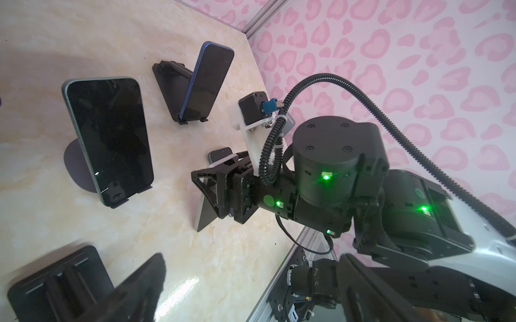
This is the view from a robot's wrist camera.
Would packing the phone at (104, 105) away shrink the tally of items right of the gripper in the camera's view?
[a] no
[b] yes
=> a
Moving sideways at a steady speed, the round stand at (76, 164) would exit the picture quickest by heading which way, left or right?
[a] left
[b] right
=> a
